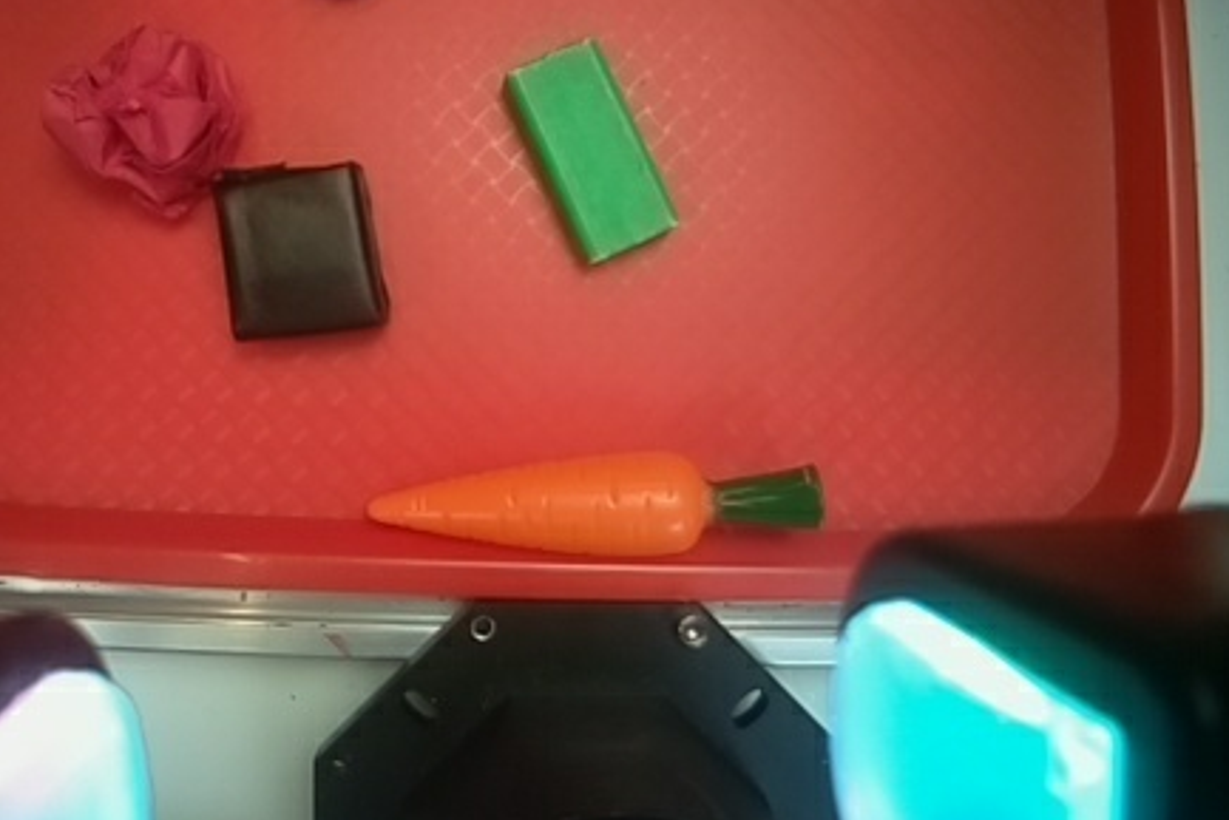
the red paper - width (millimetres) ... 44
distance from camera to the black block (millimetres) ... 253
